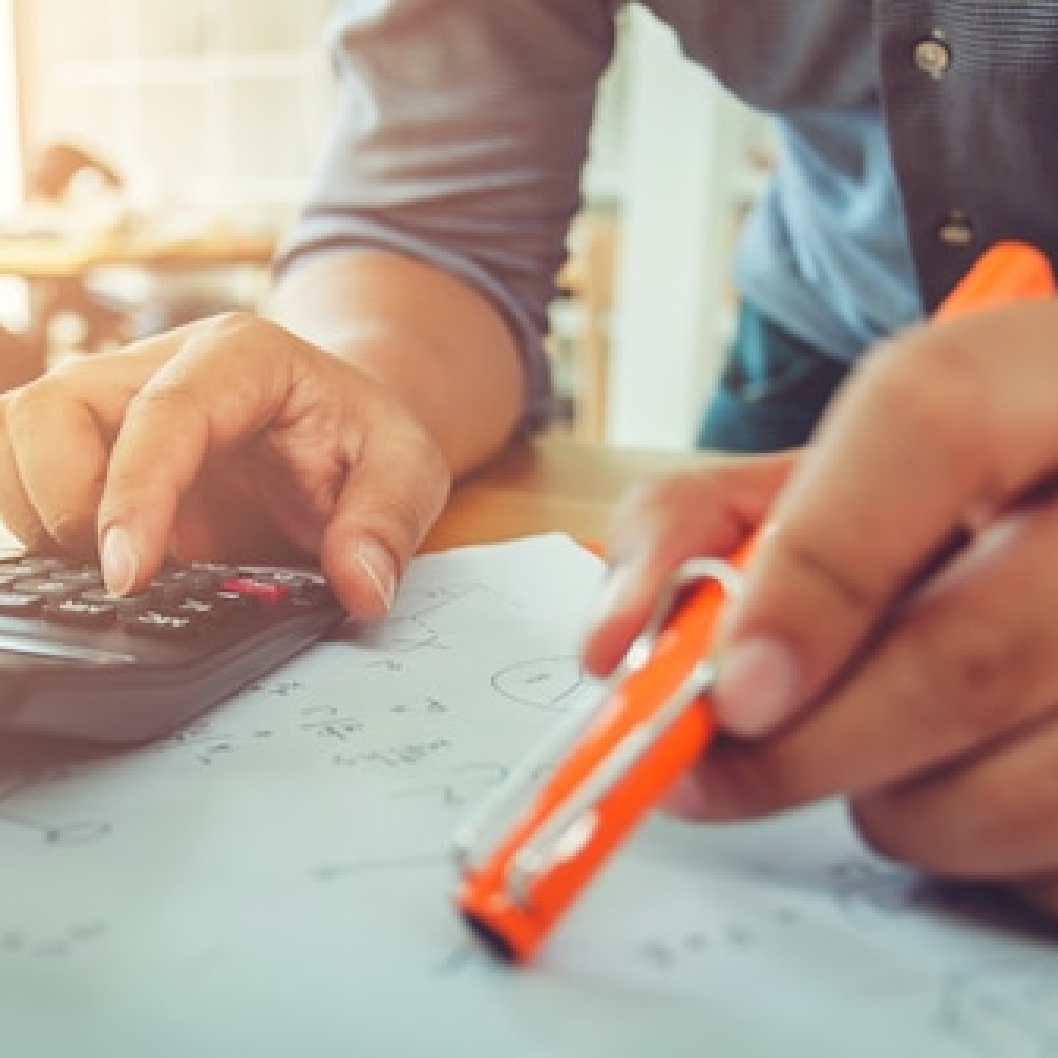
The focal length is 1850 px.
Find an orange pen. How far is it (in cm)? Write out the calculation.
Pixel: (640, 722)
Edge pixels: (477, 930), (1018, 244)
Apparent size = √((1018 - 477)² + (930 - 244)²) = 874 px
Real size ≈ 12.6 cm
Distance = focal length × real size / apparent size = 1850 × 12.6 / 874 = 26.7 cm
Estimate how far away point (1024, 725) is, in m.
0.268
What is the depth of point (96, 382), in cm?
45.2
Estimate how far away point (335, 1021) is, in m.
0.259
